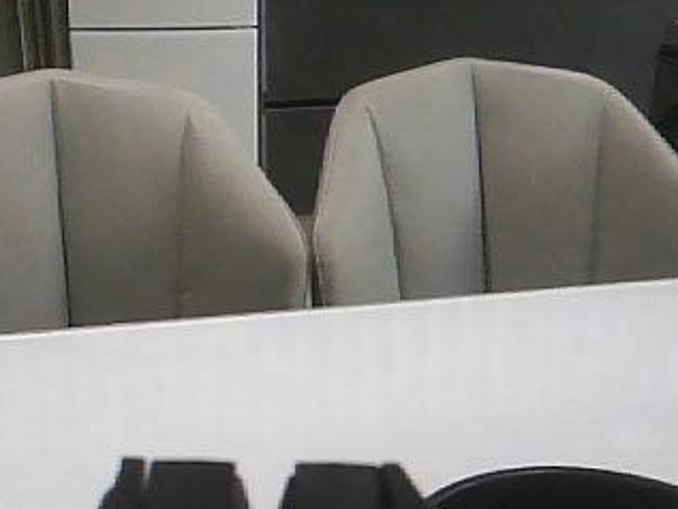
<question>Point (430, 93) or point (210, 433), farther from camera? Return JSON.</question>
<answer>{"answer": "point (430, 93)"}</answer>
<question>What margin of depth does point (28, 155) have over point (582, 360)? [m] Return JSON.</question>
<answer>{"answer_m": 0.244}</answer>
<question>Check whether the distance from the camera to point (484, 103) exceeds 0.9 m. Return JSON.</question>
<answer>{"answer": true}</answer>
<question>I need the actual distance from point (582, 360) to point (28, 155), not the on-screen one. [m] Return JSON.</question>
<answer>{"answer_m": 0.590}</answer>
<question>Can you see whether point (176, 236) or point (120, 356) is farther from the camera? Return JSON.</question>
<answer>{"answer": "point (176, 236)"}</answer>
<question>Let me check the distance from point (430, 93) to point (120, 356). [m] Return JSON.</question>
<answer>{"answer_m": 0.553}</answer>
